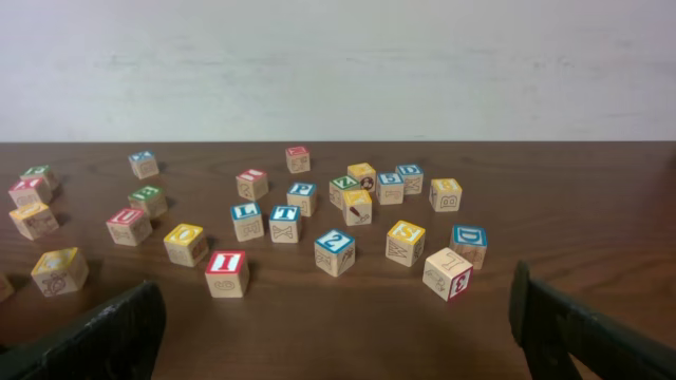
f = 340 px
depth of the spot at x=202, y=260 (centimetres)	35.9
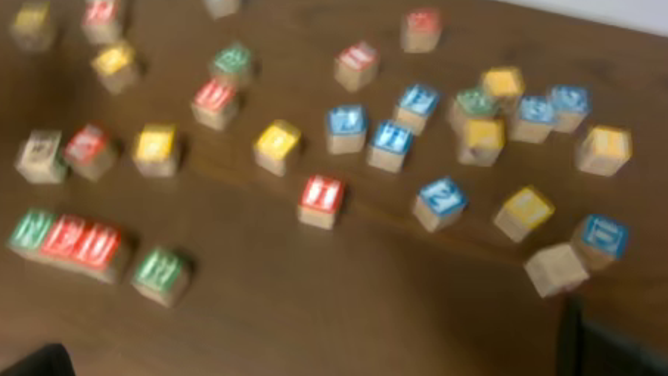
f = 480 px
depth of the spot at x=595, y=50 (centimetres)	56.1
